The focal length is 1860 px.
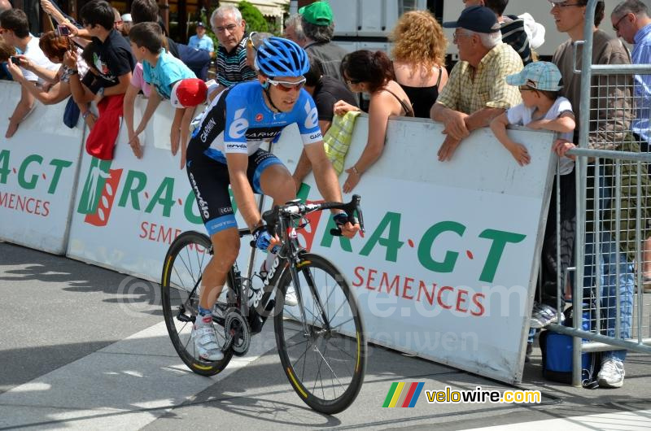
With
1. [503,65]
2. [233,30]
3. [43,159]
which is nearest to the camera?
[503,65]

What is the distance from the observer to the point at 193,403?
34.1ft

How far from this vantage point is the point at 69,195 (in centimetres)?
1819

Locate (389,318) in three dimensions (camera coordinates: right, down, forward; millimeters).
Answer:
(429, 691, 12484)

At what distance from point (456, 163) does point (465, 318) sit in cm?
102

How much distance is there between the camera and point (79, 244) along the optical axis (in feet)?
58.6

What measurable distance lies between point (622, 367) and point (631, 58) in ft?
7.19

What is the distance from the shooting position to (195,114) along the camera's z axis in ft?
52.0

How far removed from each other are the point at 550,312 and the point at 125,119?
658 cm

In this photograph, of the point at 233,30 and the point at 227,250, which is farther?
the point at 233,30

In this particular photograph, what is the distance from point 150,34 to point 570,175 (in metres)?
5.15

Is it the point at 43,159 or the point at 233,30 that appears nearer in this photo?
the point at 233,30

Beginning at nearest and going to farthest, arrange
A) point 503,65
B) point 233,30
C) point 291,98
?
point 291,98 < point 503,65 < point 233,30

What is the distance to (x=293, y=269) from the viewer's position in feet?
32.5

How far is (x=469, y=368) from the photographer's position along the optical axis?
11484mm

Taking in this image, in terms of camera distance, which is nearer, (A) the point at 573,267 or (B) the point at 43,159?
(A) the point at 573,267

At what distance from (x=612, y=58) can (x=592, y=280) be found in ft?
4.47

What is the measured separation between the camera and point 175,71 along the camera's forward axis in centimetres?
1563

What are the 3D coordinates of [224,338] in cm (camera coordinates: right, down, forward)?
(-60, 74, 1109)

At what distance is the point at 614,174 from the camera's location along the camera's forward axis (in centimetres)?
1096

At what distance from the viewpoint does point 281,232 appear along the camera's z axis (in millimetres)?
9836

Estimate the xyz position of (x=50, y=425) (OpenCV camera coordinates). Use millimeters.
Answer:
(-1419, 1084, 9586)

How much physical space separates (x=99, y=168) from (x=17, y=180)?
6.40 feet
